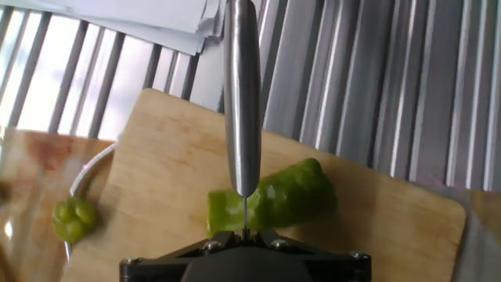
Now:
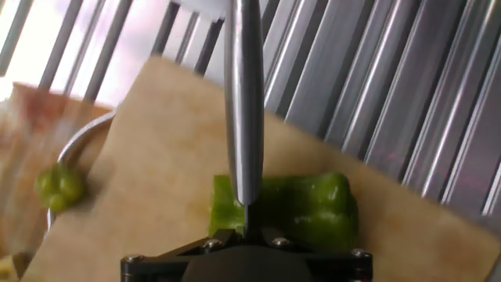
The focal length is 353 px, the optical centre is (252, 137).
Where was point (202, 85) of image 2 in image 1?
[189, 108]
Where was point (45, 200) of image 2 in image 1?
[62, 233]
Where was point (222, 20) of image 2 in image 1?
[199, 57]
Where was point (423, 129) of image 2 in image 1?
[378, 123]
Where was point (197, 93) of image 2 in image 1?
[186, 119]
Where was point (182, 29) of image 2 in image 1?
[166, 68]
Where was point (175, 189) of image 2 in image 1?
[177, 203]
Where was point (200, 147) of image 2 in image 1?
[194, 164]
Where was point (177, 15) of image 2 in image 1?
[160, 55]
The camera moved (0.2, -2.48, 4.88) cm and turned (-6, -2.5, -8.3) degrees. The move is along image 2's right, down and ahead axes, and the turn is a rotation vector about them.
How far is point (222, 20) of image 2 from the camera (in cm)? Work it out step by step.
Match in image 1: (199, 57)
Lens distortion: small
With the camera's turn undone = (199, 57) rotated by (6, 2.5, 8.3) degrees = (228, 12)
Disparity in y = 12 - 20 = -8 px, too small to triangulate
Estimated depth ≈ 30.8 cm
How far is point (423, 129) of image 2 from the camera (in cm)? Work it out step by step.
Match in image 1: (378, 123)
Lens distortion: small
With the camera's turn undone = (378, 123) rotated by (6, 2.5, 8.3) degrees = (400, 105)
Disparity in y = 105 - 129 = -24 px
Pixels from centre = 105 - 137 = -32 px
Depth = (focal length · move down - pixels from centre · move ahead) / disparity = (353 · (-2.48) - (-32) · 4.88) / (-24) = (-875.44 - (-156.16)) / (-24) = -719.28 / (-24) = 30.0 cm
